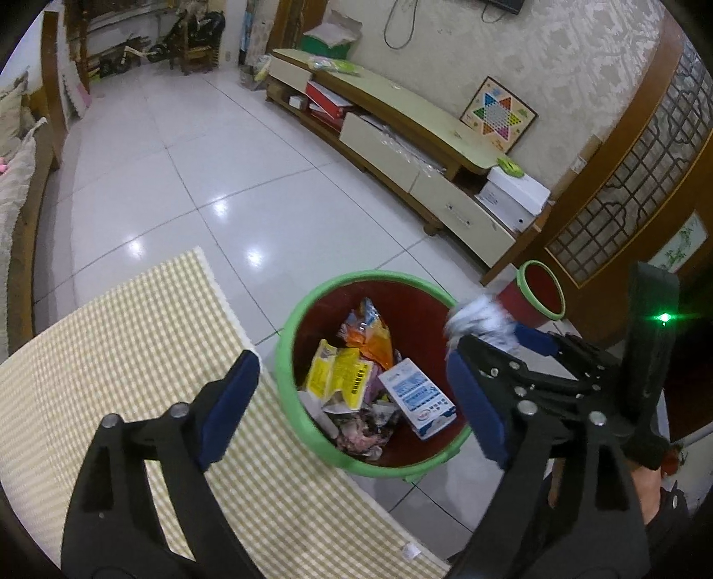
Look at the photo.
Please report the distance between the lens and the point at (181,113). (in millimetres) 1300
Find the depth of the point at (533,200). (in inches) 33.0
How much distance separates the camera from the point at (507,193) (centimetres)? 90.2
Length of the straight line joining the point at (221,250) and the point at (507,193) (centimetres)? 105.9
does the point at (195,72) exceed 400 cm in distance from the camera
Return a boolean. False
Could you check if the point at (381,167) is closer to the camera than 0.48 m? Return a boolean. False
